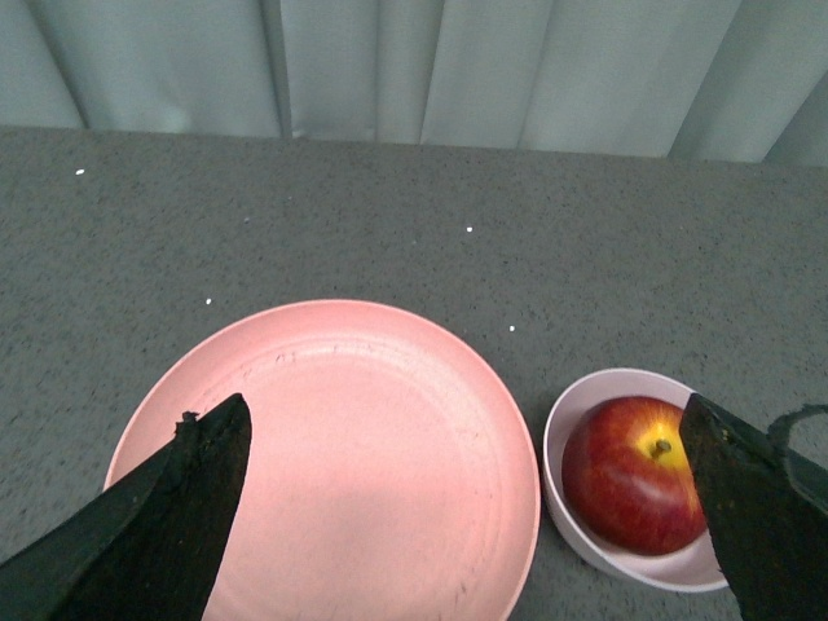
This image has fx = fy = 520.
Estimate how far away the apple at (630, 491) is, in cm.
25.3
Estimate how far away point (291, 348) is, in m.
0.343
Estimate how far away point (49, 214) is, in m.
0.423
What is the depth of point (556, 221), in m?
0.486
